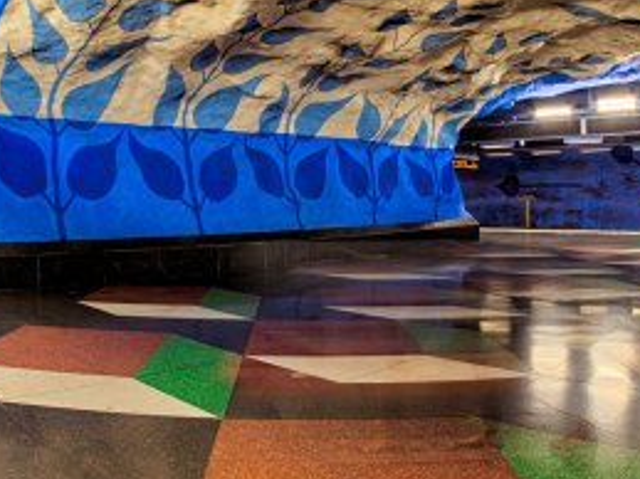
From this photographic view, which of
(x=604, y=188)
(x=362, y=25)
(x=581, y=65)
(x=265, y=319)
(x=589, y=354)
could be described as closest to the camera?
(x=589, y=354)

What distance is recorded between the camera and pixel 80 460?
11.6 ft

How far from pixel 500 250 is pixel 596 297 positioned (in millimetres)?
8355

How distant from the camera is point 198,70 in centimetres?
1239

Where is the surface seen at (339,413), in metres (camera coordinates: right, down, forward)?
(0.11, 0.97, 4.23)

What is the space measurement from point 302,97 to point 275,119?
759 millimetres

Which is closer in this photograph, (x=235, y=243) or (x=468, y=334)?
(x=468, y=334)

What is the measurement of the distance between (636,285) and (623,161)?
23255mm

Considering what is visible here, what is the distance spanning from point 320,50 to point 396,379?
9390mm

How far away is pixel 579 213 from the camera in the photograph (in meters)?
32.4

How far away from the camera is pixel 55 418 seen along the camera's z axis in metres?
4.18

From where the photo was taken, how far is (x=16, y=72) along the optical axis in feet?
34.5

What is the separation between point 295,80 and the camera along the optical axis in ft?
47.4

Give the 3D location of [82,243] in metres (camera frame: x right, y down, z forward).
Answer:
(-3.78, 0.01, 11.60)

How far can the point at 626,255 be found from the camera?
1482 centimetres

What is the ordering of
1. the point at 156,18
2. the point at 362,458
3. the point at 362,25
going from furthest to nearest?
1. the point at 362,25
2. the point at 156,18
3. the point at 362,458

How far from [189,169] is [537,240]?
1141 cm

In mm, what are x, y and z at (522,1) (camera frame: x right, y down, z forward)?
(3431, -4069, 11897)

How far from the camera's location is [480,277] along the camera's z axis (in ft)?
36.8

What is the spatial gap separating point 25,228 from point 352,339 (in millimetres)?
6839

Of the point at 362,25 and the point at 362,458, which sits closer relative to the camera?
the point at 362,458

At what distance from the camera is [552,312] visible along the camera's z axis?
25.3 feet

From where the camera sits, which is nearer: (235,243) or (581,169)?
(235,243)
